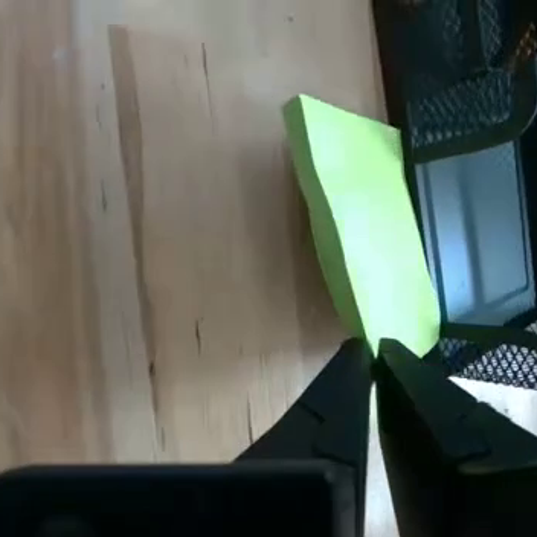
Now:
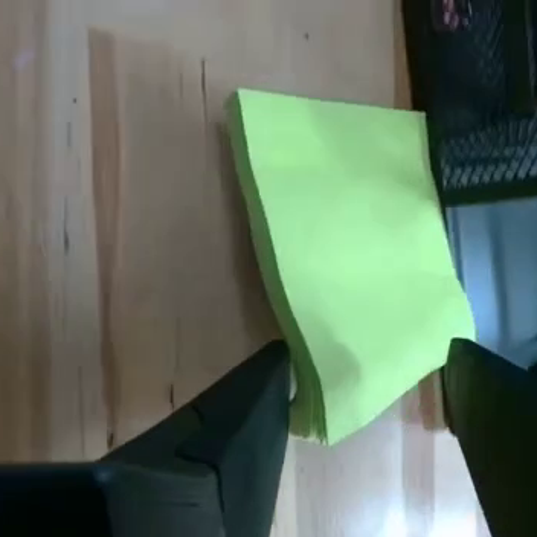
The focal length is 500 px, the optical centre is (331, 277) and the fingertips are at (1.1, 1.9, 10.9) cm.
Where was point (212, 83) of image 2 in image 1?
[212, 64]
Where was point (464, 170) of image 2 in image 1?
[430, 131]
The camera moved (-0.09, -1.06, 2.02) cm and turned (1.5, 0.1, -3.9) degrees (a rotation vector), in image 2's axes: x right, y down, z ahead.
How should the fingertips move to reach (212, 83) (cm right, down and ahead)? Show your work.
In image 1: (212, 64)
Lens distortion: small
With the camera's turn undone = (212, 64) rotated by (-1.5, -0.1, 3.9) degrees = (227, 72)
Parallax in x = 227 - 212 = 15 px
Pixels from centre = 227 - 331 = -104 px
Depth = (focal length * move right - pixels from centre * move ahead) / parallax = (500 * (-0.09) - (-104) * 2.02) / 15 = (-45 - (-210.08)) / 15 = 165.08 / 15 = 11.0 cm
Right of the camera = (x - centre x) * depth / focal length = (212 - 331) * 11.0 / 500 = -2.6 cm
Down from the camera = (y - centre y) * depth / focal length = (83 - 277) * 11.0 / 500 = -4.3 cm
Offset = (right, down, depth) - fingertips = (-2.6, -4.3, 11.0) - (1.1, 1.9, 10.9) = (-3.7, -6.2, 0.1) cm
Between the fingers? no
